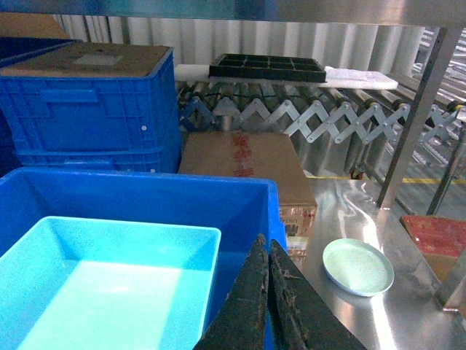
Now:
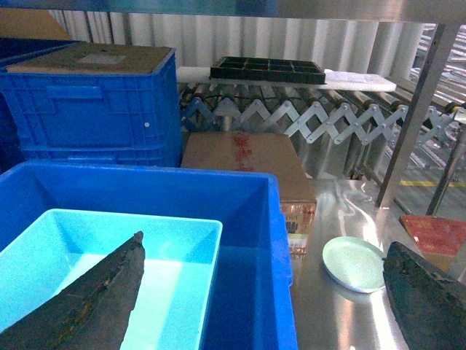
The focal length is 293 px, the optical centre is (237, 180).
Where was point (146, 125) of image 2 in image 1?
[143, 128]
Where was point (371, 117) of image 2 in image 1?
[372, 116]
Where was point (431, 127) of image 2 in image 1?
[433, 126]
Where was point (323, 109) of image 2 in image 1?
[324, 108]
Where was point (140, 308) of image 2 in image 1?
[138, 318]
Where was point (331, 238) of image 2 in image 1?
[331, 240]
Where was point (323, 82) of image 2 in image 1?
[324, 81]
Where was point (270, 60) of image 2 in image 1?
[270, 58]
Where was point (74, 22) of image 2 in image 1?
[71, 20]
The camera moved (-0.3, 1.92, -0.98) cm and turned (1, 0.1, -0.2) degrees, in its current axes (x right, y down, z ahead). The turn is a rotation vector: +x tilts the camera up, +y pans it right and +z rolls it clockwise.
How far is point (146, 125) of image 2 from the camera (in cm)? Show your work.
In image 1: (143, 128)
Lens distortion: small
Without the rotation = (143, 128) rotated by (-1, -0.1, 0.2) degrees = (143, 133)
Parallax in y = 133 − 125 = 8 px, too small to triangulate
Depth by eye ≈ 64.8 cm
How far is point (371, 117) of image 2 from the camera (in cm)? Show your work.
In image 1: (372, 116)
Lens distortion: small
Without the rotation = (372, 116) rotated by (-1, -0.1, 0.2) degrees = (371, 122)
Parallax in y = 122 − 117 = 5 px, too small to triangulate
Depth by eye ≈ 111.0 cm
